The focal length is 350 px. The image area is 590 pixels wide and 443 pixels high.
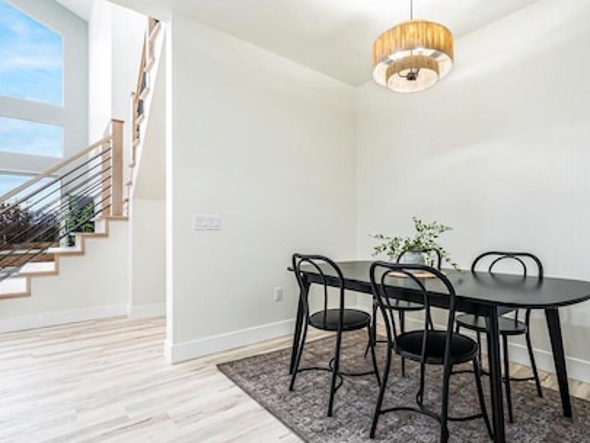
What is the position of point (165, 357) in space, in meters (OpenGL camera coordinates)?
(-0.97, -1.06, -2.87)

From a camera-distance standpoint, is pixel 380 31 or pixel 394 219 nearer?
pixel 380 31

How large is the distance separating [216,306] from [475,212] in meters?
2.26

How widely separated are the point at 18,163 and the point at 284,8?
295 inches

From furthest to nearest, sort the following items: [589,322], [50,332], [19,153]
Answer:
[19,153], [50,332], [589,322]

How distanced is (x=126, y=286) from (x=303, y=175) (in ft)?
8.32

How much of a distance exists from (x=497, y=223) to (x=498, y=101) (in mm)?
949

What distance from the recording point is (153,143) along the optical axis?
3.97 metres

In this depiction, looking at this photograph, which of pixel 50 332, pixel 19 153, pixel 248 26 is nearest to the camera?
pixel 248 26

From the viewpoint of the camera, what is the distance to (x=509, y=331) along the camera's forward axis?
67.3 inches

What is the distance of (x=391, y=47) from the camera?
1.91 meters

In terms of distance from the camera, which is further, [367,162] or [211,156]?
[367,162]

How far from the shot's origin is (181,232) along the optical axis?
9.40ft

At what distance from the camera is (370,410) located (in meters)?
1.91

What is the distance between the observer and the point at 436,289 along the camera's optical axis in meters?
1.60

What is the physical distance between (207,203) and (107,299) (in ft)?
7.14

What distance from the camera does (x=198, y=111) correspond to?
2960 millimetres

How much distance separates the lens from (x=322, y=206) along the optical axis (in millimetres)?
3675

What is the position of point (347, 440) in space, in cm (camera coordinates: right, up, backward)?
(26, -105, -164)

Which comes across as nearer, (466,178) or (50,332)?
(466,178)

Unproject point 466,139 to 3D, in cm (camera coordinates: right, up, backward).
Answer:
(144, 68, -278)

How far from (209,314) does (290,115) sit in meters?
1.96

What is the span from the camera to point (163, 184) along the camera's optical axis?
4.31m
